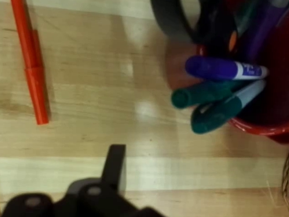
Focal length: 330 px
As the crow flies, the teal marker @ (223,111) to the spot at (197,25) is 4.0 centimeters.
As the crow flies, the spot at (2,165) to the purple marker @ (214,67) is 16.5 centimeters.
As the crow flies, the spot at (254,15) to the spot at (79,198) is 13.2 centimeters.
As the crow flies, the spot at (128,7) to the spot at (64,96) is 8.0 centimeters.
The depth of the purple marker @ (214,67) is 15.5 centimeters.
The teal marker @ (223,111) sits 15.1 centimeters from the camera.
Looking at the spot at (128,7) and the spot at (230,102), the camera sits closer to the spot at (230,102).
